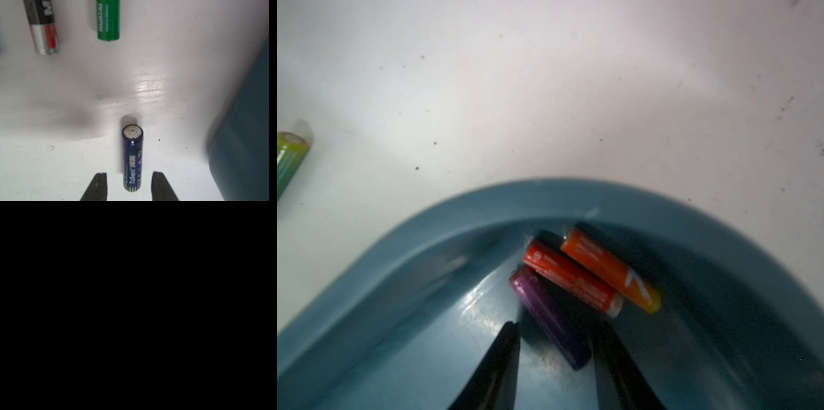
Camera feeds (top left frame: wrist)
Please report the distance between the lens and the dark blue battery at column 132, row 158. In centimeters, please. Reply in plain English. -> Maybe 10.7 centimeters.
